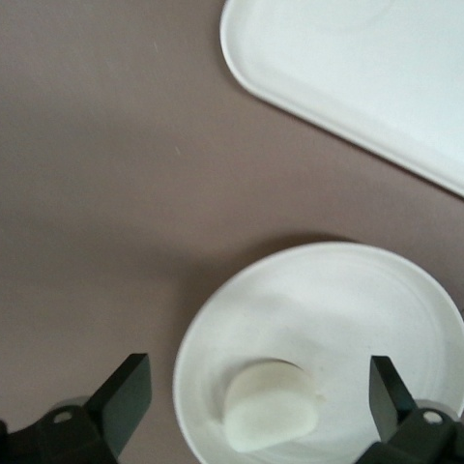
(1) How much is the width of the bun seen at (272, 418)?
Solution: 64 millimetres
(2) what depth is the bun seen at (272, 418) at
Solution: 242 millimetres
